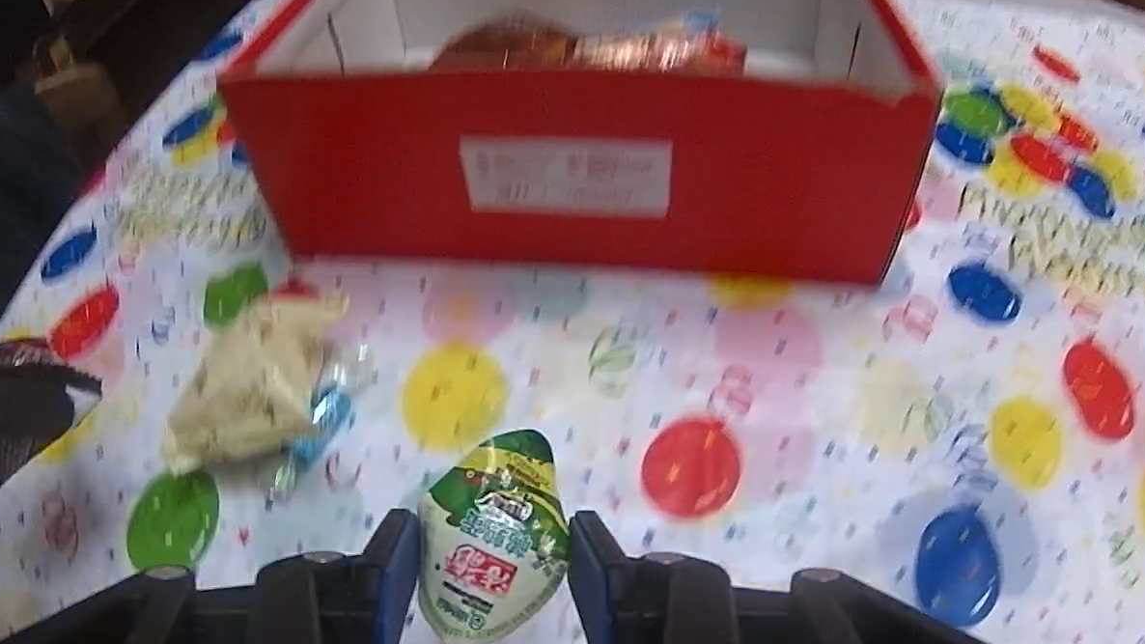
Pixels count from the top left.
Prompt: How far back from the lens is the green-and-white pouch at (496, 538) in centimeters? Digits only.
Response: 13.9

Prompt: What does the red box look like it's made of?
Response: The red box appears to be made of cardboard.

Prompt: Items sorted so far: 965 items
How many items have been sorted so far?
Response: 965 items

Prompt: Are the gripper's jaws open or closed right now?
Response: Closed on something

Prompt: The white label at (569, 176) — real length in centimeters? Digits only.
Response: 8.1

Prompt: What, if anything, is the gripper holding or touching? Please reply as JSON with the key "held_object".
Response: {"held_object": "green-and-white packet"}

